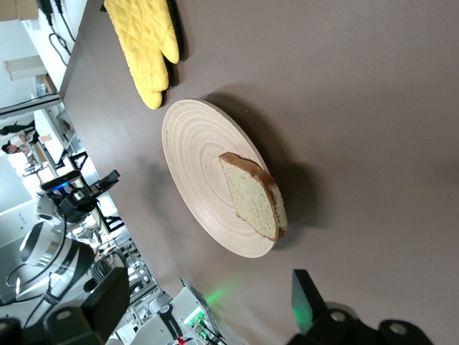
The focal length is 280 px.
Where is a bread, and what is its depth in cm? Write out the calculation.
Pixel: (252, 195)
Endpoints: (244, 158), (269, 240)
Apparent span = sqrt((269 - 244)^2 + (240 - 158)^2) = 86 px
Real span ≈ 11.8 cm
Depth = focal length * real span / apparent span = 280 * 11.8 / 86 = 38.4 cm
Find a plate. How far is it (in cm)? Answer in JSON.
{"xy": [193, 165], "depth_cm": 54.9}
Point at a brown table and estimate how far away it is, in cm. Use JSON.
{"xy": [344, 93], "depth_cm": 27.7}
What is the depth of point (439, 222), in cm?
26.0
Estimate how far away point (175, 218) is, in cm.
85.2
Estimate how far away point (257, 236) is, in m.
0.47
